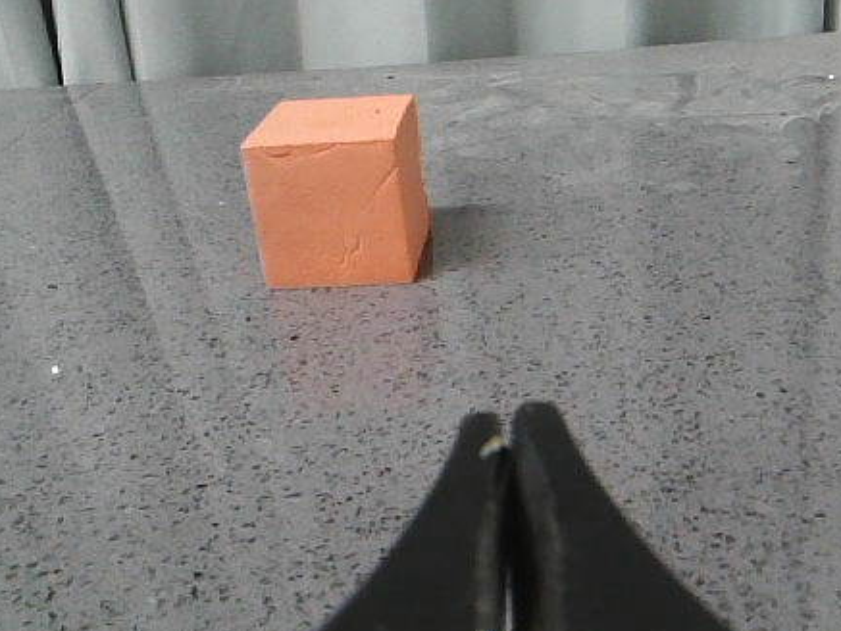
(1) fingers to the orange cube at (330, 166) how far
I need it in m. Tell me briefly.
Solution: Estimated at 0.26 metres.
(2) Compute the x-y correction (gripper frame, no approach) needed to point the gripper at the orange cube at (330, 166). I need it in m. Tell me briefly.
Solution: The gripper should go 0.07 metres left and 0.04 metres down.
